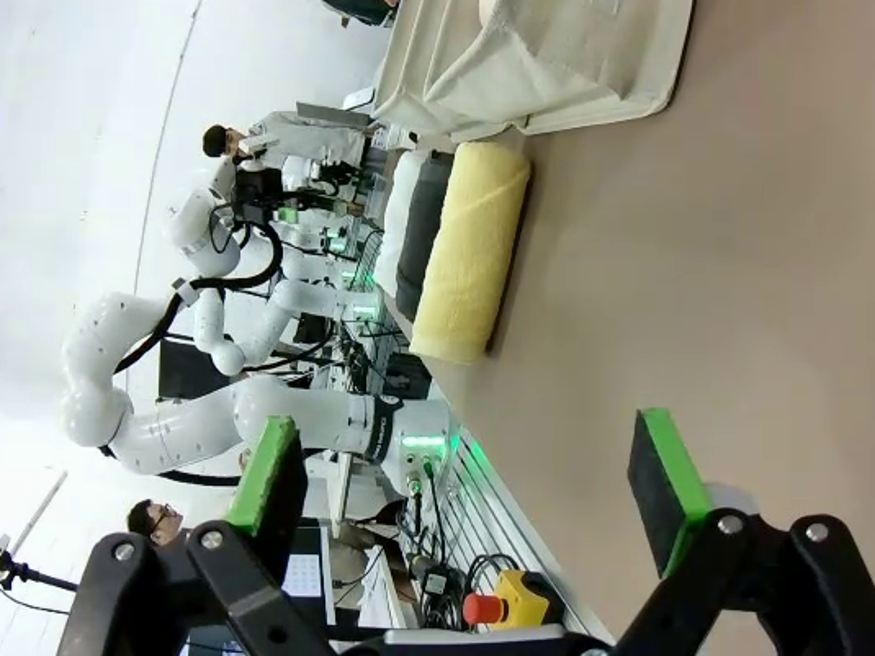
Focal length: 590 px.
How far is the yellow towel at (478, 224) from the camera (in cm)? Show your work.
Physical size ≈ 20.9 cm
Edge pixels: (445, 358), (498, 146)
Apparent size = √((498 − 445)² + (358 − 146)²) = 219 px
Distance from the camera = focal length × physical size ÷ apparent size = 590 × 20.9 ÷ 219 = 56.3 cm
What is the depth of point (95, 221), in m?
3.889
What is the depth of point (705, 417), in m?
0.288
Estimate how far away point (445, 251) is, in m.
0.566
